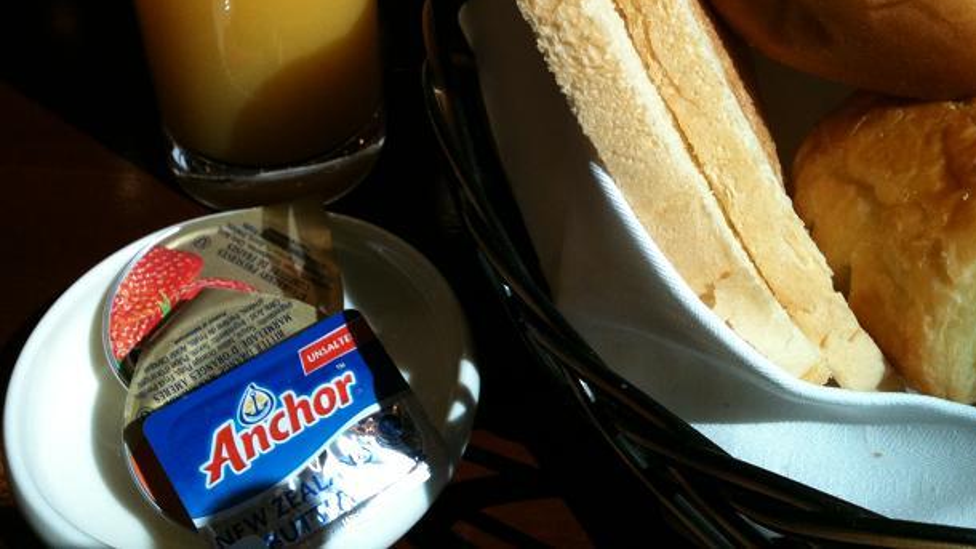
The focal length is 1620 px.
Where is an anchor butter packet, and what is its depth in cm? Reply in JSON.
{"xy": [288, 439], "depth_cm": 27.0}
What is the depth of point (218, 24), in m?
0.313
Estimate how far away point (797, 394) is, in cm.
24.3
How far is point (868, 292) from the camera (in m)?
0.264
